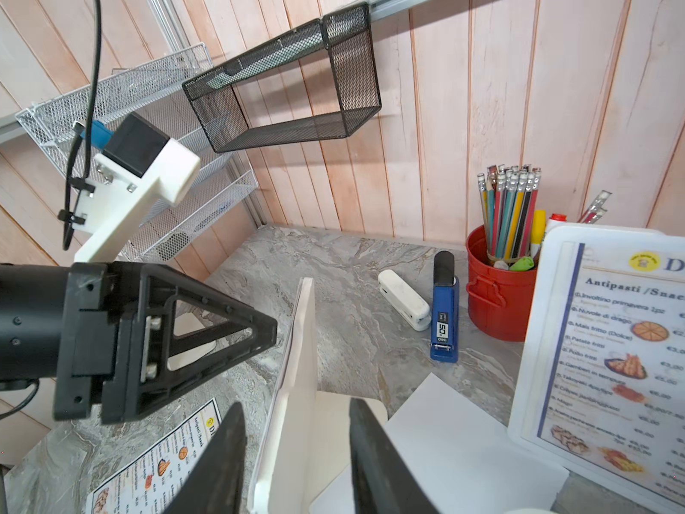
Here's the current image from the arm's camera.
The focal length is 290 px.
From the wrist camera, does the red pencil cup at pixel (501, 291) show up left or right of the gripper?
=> Right.
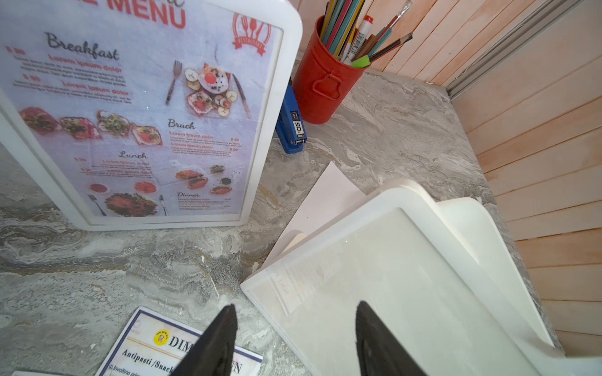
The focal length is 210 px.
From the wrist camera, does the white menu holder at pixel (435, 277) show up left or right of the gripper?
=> Right.
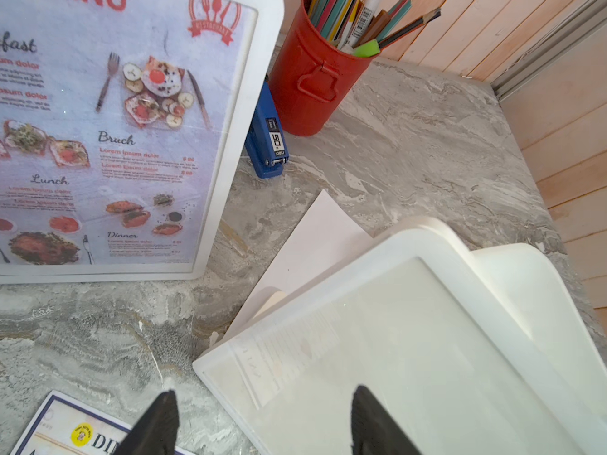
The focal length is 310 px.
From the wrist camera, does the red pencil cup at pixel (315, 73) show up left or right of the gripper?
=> Right.
